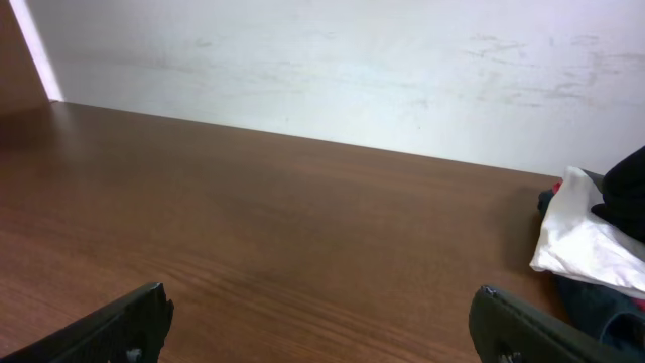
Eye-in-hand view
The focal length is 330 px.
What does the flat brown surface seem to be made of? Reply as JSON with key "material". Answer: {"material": "wood"}
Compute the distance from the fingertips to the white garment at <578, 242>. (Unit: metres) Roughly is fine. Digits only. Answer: 0.31
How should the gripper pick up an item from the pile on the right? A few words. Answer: Pinch a loose fold and lift
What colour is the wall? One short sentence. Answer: The wall is white.
